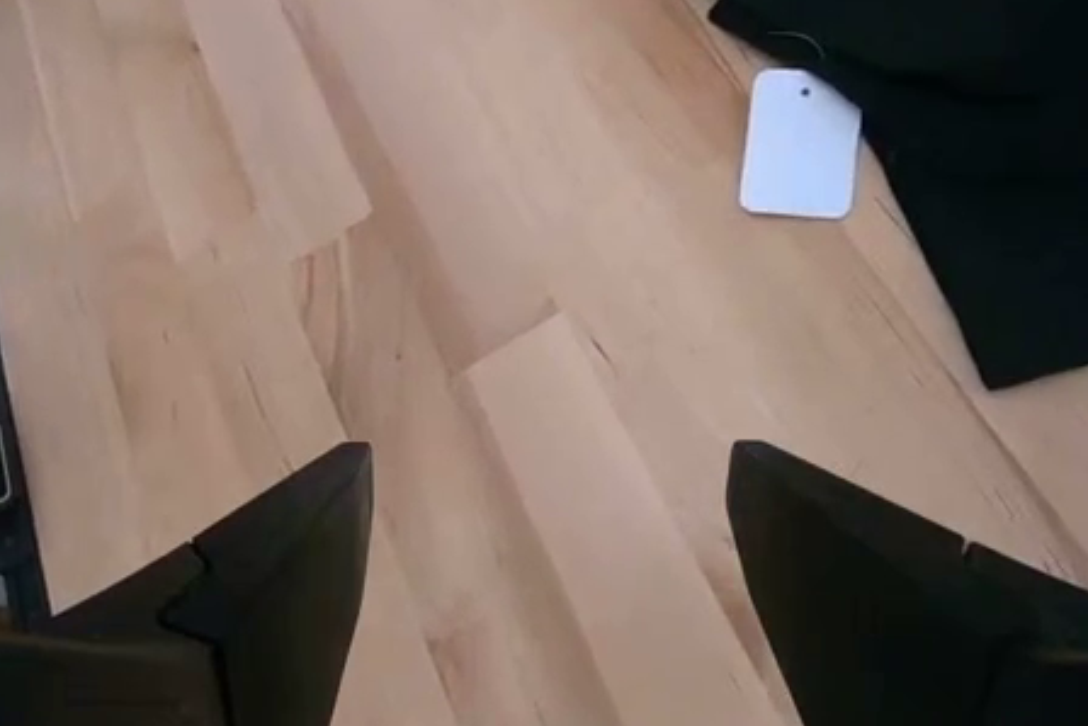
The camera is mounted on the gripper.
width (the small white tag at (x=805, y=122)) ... 36 mm.
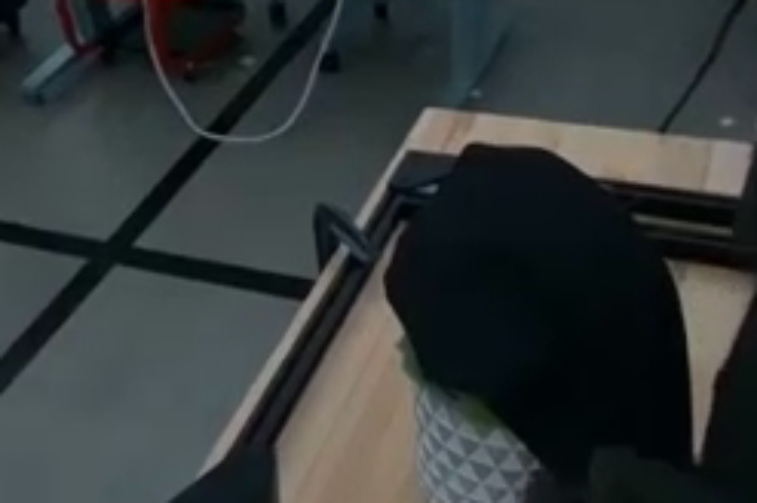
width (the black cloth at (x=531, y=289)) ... 128 mm.
